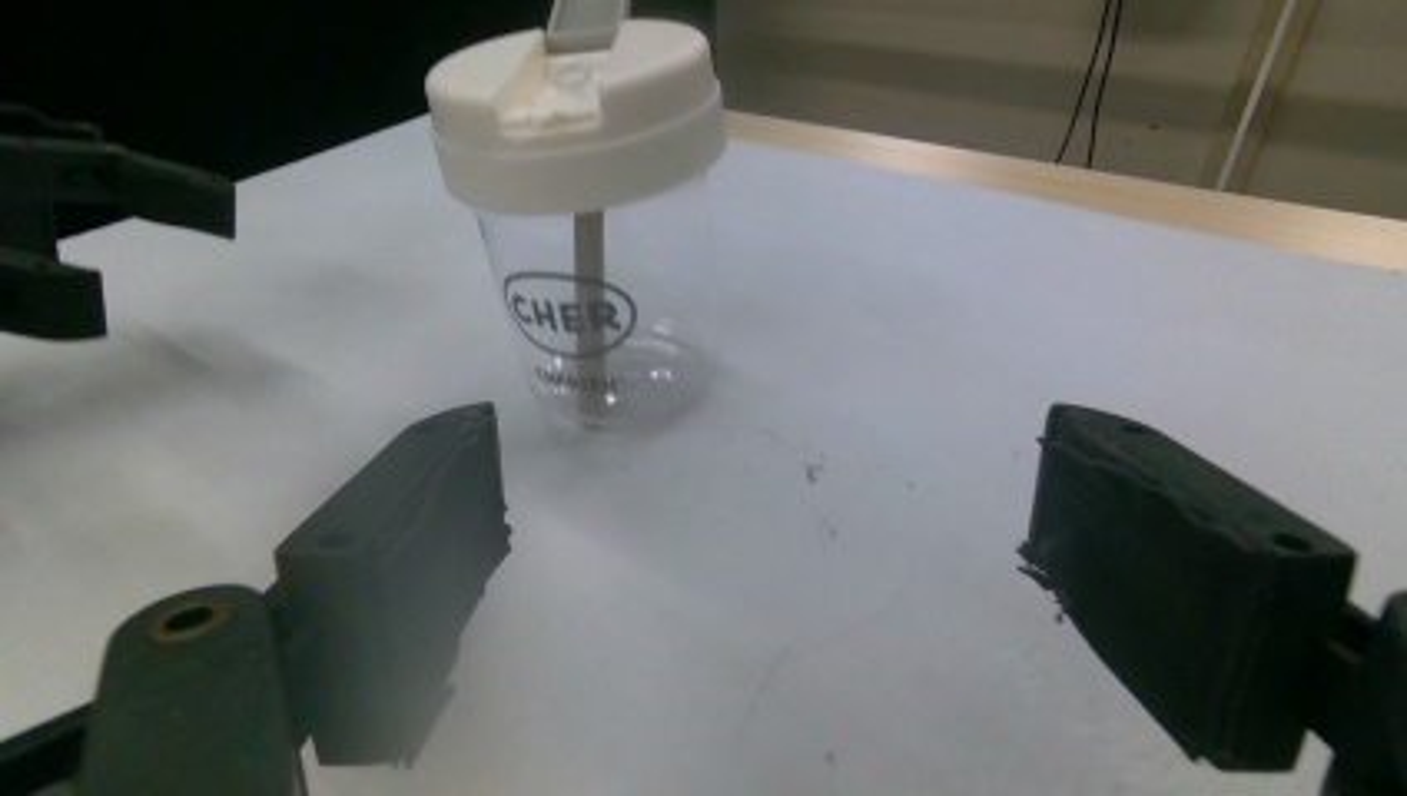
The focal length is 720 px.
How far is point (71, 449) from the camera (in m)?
0.264
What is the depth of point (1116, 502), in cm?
8.0
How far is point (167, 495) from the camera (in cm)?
24.0
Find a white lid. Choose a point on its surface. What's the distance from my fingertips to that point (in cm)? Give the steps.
Where the fingertips would meet: pixel (759, 439), depth ≈ 11.2 cm
White lid: pixel (572, 131), depth ≈ 17.2 cm
Ahead = object depth - fingertip depth = 17.2 - 11.2 = 6.0 cm
Right of the fingertips ≈ -4.0 cm
Down from the fingertips ≈ -7.0 cm
Distance = √(ahead² + right² + down²) = √(6.0² + (-4.0)² + (-7.0)²) = 10.0 cm
